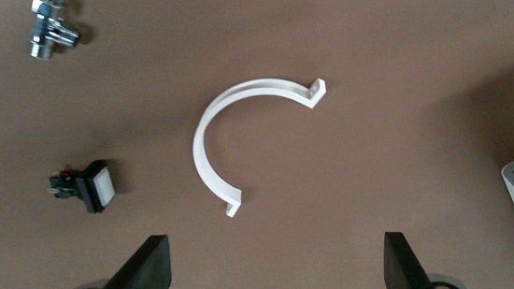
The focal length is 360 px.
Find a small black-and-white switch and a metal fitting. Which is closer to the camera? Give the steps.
Small black-and-white switch: pixel (87, 189), depth ≈ 38.4 cm
Metal fitting: pixel (51, 36), depth ≈ 33.0 cm
Comparison: 33.0 < 38.4
Closer: metal fitting
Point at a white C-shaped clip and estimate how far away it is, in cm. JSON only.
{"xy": [202, 127], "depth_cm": 39.0}
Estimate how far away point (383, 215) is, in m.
0.484
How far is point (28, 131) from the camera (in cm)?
38.1
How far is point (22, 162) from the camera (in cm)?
39.5
